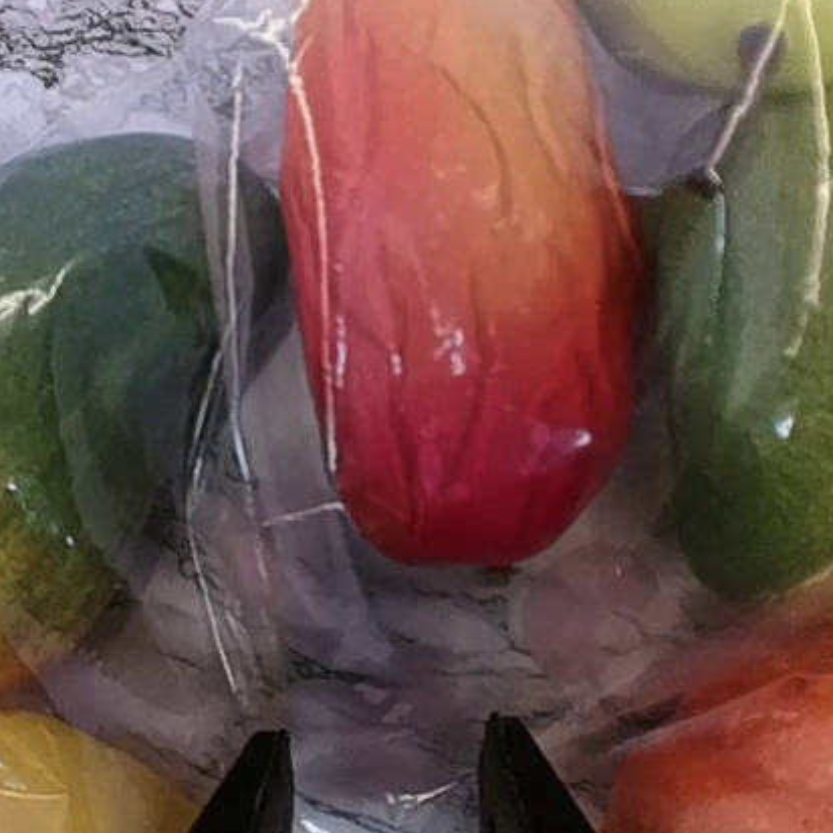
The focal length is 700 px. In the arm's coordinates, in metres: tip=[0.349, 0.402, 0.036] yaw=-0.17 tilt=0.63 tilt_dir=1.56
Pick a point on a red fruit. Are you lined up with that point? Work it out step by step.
Red fruit: at (468, 259)
Going straight down, the gripper lands at: (397, 711)
Error right in the picture ≈ 0.012 m
Error up in the picture ≈ 0.065 m
Picture right, in the arm's axes = (cos(yaw), sin(yaw)) = (cos(-0.17), sin(-0.17)) = (0.986, -0.169)
Picture up, in the arm's axes = (-sin(yaw), cos(yaw)) = (0.169, 0.986)
Move = error right × picture right + error up × picture up = 0.012 × (0.986, -0.169) + 0.065 × (0.169, 0.986) = (0.023, 0.062) m
Target = tip + move = (0.349, 0.402) + (0.023, 0.062) = (0.372, 0.464) m
Distance to move = √(0.023² + 0.062²) = 0.066 m
Lined up (within 0.02 m)? 0.066 ≥ 0.02, so no
